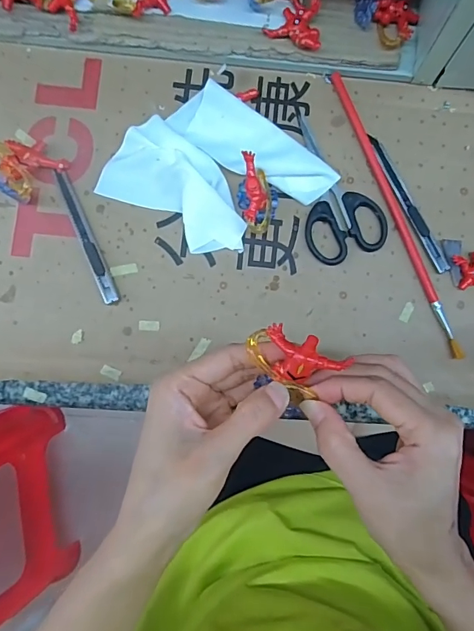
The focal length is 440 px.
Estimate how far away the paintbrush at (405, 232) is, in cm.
36.6
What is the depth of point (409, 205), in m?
0.368
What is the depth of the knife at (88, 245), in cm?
34.8
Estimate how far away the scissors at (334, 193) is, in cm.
36.7
